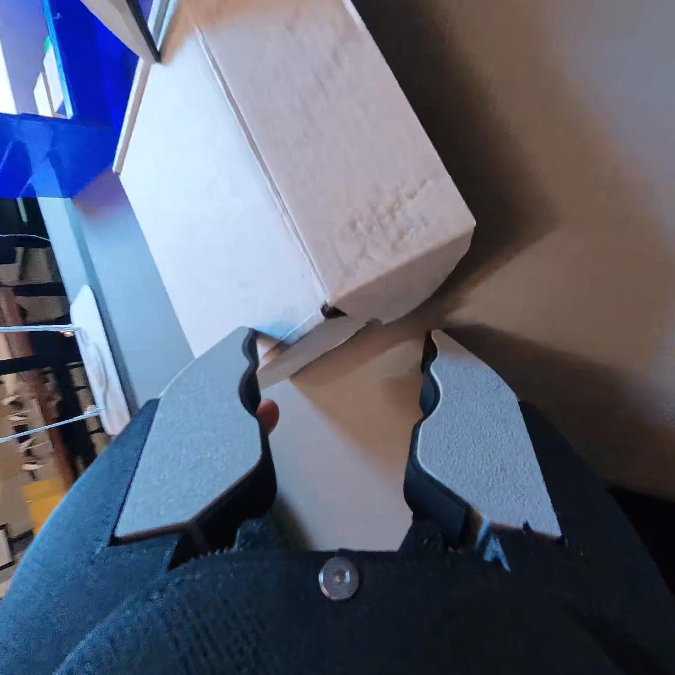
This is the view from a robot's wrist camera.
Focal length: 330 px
Does the spot at (x=67, y=600) or the spot at (x=595, y=472) sit farther from the camera?
A: the spot at (x=595, y=472) B: the spot at (x=67, y=600)
A: the spot at (x=595, y=472)
Could you estimate how much farther the spot at (x=263, y=57) is from the camera than the spot at (x=458, y=225)?
A: 4.5 cm B: 1.1 cm C: 0.5 cm D: 2.2 cm
D: 2.2 cm
How far is the spot at (x=403, y=197) from me, looking through this camera?
A: 10.3 cm B: 6.4 cm
A: 10.3 cm
Less than 23 cm from the camera: is that where the spot at (x=509, y=361) is?
A: Yes B: No
A: Yes
Please report the distance between the lens and the spot at (x=199, y=59).
A: 9.0 cm B: 6.0 cm C: 13.5 cm
C: 13.5 cm
